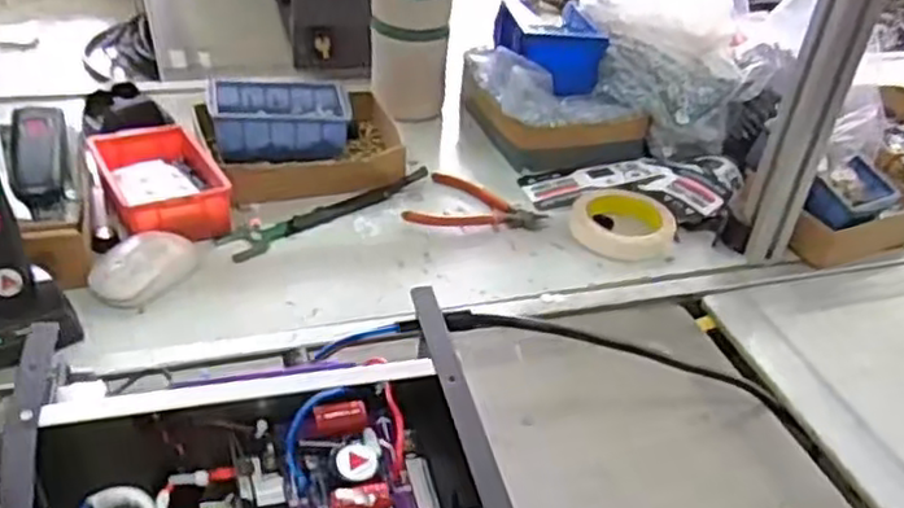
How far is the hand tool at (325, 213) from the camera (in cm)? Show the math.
Edges: (231, 257), (429, 172)
Actual size parallel to the image plane ≈ 22.0 cm
Size in pixels = √((429 - 231)² + (257 - 172)²) = 215 px
Focal length ≈ 840 px
Distance from the camera = focal length × actual size / size in pixels = 840 × 22.0 / 215 = 86.0 cm
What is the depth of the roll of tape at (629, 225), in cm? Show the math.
Edges: (569, 215), (676, 233)
Actual size parallel to the image plane ≈ 11.3 cm
Size in pixels = √((676 - 569)² + (233 - 215)²) = 109 px
Distance from the camera = focal length × actual size / size in pixels = 840 × 11.3 / 109 = 87.1 cm
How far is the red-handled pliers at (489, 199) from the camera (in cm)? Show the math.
Edges: (401, 212), (543, 220)
Actual size parallel to the image plane ≈ 15.0 cm
Size in pixels = √((543 - 401)² + (220 - 212)²) = 142 px
Distance from the camera = focal length × actual size / size in pixels = 840 × 15.0 / 142 = 88.7 cm
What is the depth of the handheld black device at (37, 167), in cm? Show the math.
Edges: (35, 105), (40, 217)
Actual size parallel to the image plane ≈ 10.6 cm
Size in pixels = √((40 - 35)² + (217 - 105)²) = 112 px
Distance from the camera = focal length × actual size / size in pixels = 840 × 10.6 / 112 = 79.5 cm
